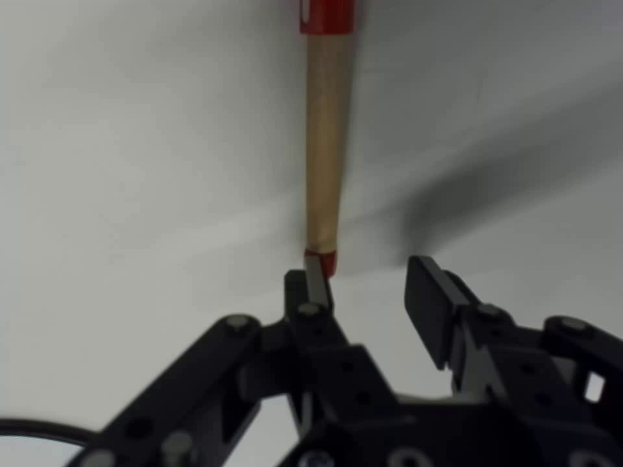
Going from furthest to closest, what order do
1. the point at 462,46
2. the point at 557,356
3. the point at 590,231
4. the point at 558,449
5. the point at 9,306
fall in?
the point at 9,306 > the point at 590,231 > the point at 462,46 > the point at 557,356 > the point at 558,449

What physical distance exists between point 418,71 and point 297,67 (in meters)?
0.040

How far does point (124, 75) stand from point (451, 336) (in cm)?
13.7

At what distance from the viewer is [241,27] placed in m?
0.156

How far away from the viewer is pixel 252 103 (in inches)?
6.49

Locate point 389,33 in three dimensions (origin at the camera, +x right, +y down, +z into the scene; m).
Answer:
(0.025, -0.064, 0.154)

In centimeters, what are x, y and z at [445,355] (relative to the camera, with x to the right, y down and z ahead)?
(3.9, 3.5, 14.1)

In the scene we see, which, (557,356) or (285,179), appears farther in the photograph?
(285,179)

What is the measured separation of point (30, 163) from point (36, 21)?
0.171 ft

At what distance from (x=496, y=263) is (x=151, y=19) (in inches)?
5.92

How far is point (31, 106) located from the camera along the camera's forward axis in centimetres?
16.9

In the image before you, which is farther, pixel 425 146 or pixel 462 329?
pixel 425 146

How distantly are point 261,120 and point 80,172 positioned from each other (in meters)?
0.074

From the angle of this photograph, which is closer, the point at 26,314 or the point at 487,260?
the point at 487,260

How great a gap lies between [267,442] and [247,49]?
173mm

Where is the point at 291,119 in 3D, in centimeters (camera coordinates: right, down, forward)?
(-0.7, -4.0, 16.6)

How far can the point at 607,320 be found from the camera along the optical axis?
0.190 metres

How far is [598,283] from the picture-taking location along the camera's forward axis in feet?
0.605

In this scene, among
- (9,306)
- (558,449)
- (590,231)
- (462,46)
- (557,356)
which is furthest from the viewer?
(9,306)

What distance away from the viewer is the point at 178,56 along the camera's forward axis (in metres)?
0.160

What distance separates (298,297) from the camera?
0.146 m

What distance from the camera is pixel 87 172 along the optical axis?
0.582 feet

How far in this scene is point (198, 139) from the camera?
171 mm
